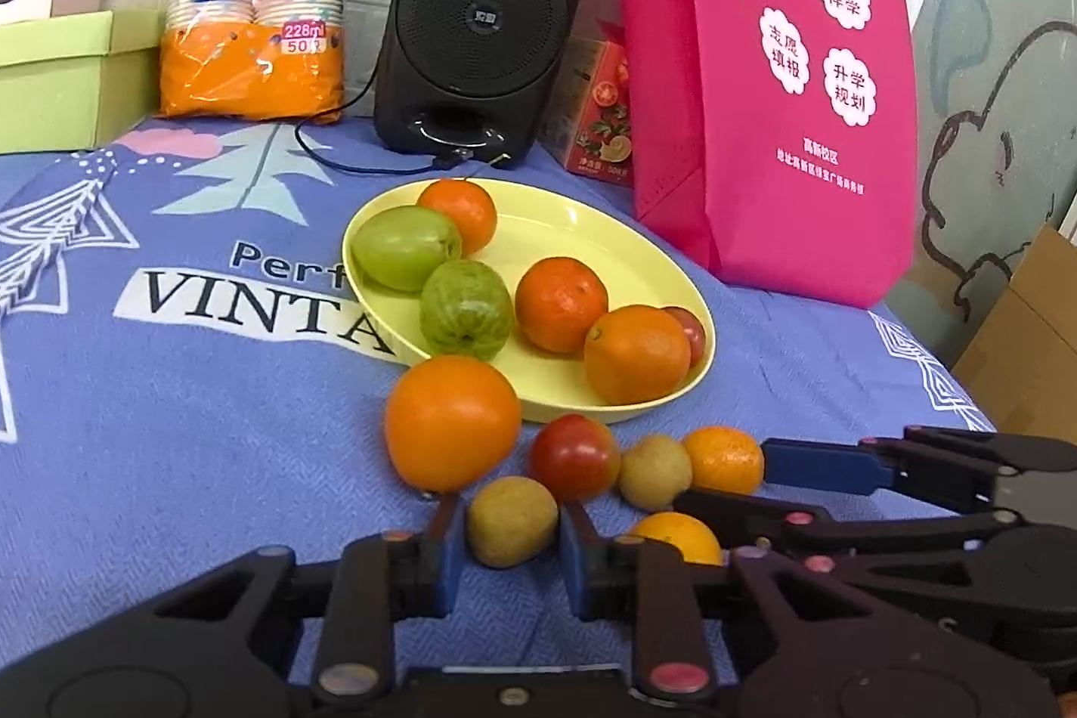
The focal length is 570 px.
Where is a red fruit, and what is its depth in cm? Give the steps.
Pixel: (572, 456)
Endpoints: (542, 429), (608, 490)
Size in the image = sqrt((608 - 542)^2 + (490 - 429)^2) = 90 px
Real size: about 2.9 cm
Depth = focal length * real size / size in the image = 570 * 2.9 / 90 = 18.4 cm
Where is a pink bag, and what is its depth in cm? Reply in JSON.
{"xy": [771, 76], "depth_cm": 33.7}
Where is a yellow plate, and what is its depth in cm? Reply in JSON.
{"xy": [612, 240], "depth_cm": 32.7}
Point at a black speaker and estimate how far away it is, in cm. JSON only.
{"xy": [484, 16], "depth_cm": 32.4}
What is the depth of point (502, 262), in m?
0.291
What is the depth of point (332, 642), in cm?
6.7
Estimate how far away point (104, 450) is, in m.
0.139
